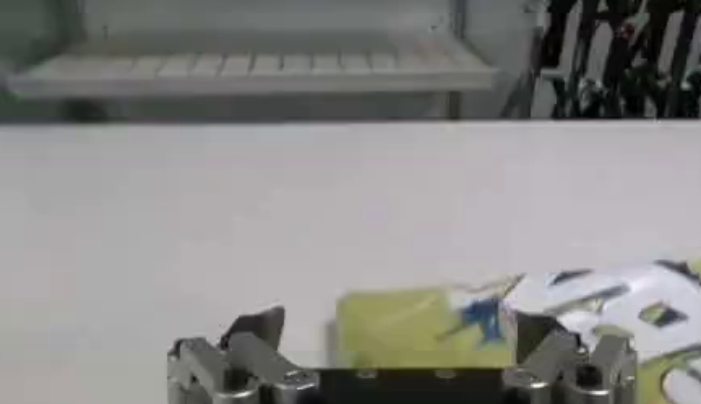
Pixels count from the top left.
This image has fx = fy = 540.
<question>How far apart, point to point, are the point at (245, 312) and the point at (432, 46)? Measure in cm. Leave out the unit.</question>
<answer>100.0</answer>
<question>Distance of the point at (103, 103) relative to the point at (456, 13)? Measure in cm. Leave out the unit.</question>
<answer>87.7</answer>
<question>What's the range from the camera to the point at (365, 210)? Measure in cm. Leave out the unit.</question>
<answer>41.0</answer>
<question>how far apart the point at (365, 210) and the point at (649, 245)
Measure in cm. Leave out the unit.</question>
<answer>20.2</answer>
